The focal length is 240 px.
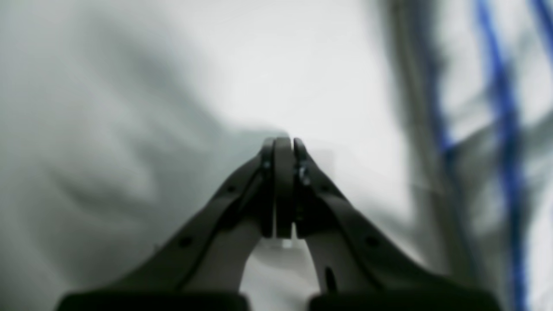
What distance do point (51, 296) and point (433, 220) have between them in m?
0.315

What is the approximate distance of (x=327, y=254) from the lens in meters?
0.078

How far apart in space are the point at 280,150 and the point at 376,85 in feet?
0.216

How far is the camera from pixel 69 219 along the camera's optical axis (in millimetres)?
172

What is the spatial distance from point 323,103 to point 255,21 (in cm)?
5.6

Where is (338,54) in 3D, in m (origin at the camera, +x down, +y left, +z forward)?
(-0.054, -0.030, 0.123)

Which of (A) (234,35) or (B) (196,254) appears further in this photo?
(A) (234,35)

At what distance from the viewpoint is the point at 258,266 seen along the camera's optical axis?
146 millimetres

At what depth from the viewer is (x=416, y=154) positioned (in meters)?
0.130

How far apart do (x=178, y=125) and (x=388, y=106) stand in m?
0.120

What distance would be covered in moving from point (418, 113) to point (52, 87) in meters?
0.222

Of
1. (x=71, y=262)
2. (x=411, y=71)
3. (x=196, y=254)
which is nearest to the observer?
(x=196, y=254)

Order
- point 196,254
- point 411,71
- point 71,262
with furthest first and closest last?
1. point 71,262
2. point 411,71
3. point 196,254

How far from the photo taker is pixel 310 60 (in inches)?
4.91

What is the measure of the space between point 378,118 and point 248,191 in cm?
8.5

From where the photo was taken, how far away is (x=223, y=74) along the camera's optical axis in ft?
0.429

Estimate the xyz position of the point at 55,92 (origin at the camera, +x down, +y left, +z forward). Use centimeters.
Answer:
(-4.2, 14.6, 14.9)

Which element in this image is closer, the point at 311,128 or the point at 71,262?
the point at 311,128

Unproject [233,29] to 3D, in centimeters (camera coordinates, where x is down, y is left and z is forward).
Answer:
(-6.9, 2.5, 12.5)

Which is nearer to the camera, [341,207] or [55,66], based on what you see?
[341,207]

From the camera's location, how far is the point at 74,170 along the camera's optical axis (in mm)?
161

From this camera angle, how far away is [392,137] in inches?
5.09

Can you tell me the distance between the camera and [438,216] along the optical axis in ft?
0.447
